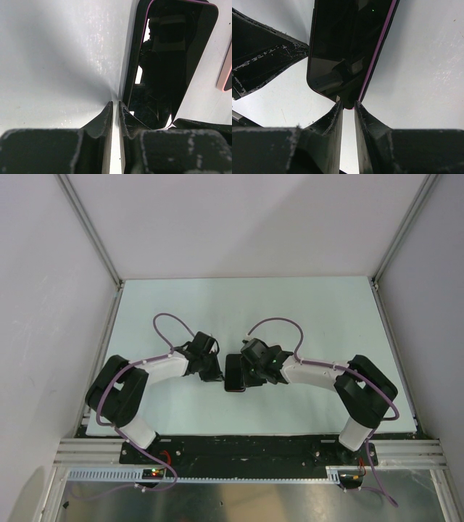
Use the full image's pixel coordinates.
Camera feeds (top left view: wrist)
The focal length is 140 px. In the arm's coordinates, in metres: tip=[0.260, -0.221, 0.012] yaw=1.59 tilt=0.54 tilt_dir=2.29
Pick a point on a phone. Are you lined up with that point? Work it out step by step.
Phone: pixel (170, 55)
Going straight down, the gripper lands at: (114, 102)
Error right in the picture ≈ 0.052 m
Error up in the picture ≈ 0.049 m
Picture right, in the arm's axes = (cos(yaw), sin(yaw)) = (cos(1.59), sin(1.59)) = (-0.019, 1.000)
Picture up, in the arm's axes = (-sin(yaw), cos(yaw)) = (-1.000, -0.019)
Move = error right × picture right + error up × picture up = 0.052 × (-0.019, 1.000) + 0.049 × (-1.000, -0.019) = (-0.050, 0.051) m
Goal = tip + move = (0.260, -0.221) + (-0.050, 0.051) = (0.210, -0.170) m
Length of the move = √((-0.050)² + 0.051²) = 0.071 m
Lined up (within 0.02 m)? 0.071 ≥ 0.02, so no
